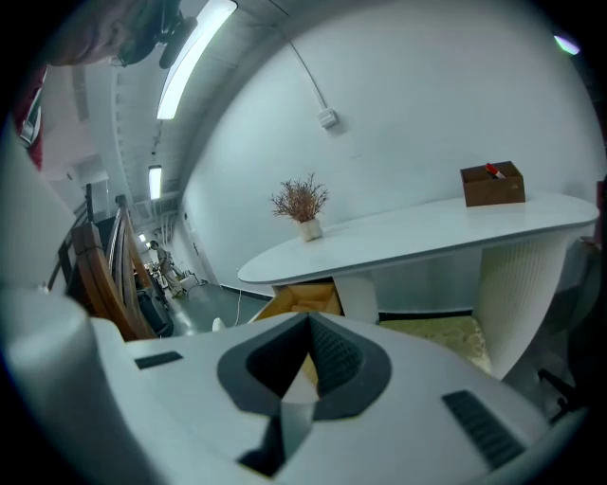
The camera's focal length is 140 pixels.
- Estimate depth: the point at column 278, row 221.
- 1135 mm
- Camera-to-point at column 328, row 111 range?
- 610 mm
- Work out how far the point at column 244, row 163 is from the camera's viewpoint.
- 1142 mm
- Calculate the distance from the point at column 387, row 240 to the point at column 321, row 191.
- 625 mm
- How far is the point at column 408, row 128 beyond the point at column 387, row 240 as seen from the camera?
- 177 mm
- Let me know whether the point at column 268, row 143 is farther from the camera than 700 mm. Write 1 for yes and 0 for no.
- 1
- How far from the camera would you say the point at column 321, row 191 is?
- 846 mm
